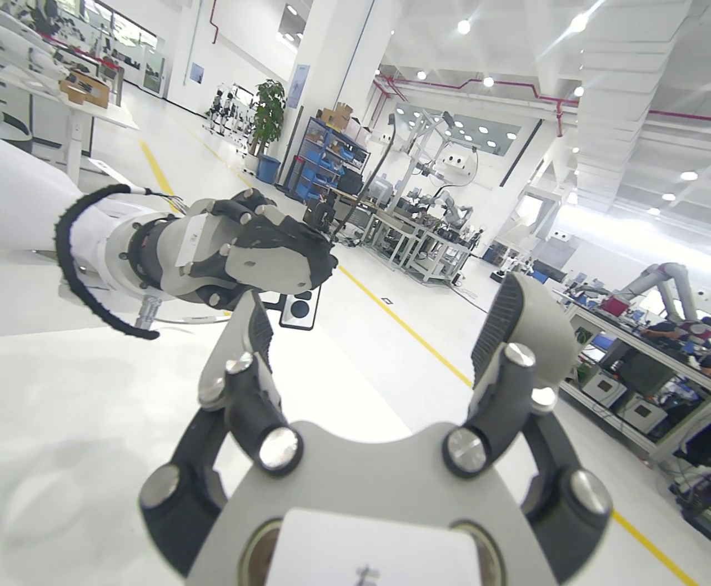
Measured from the camera, the surface at 202,29 is 558 centimetres away.
Measured from the camera, the surface at 223,268 is 14 centimetres away.
Measured from the camera, the surface at 559,55 is 362 centimetres away.
Measured from the camera, the surface at 346,383 is 55 centimetres away.
